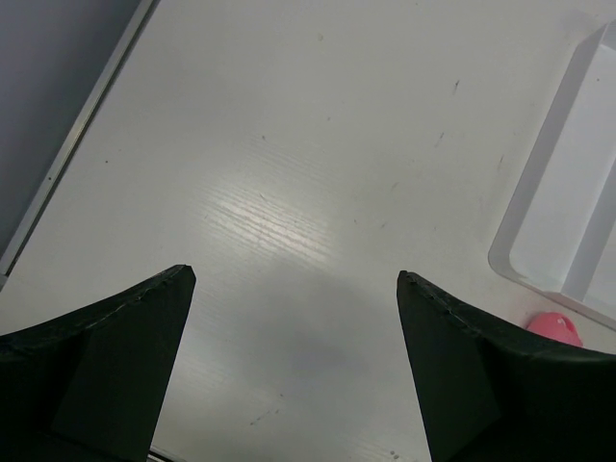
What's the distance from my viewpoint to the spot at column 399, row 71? ~37.0 cm
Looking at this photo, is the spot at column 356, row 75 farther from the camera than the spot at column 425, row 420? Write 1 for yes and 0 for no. 1
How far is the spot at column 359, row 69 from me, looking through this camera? ~36.8 cm
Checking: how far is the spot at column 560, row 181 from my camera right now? ~36.8 cm
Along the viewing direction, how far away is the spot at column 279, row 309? ~34.8 cm
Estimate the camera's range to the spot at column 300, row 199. ~35.6 cm
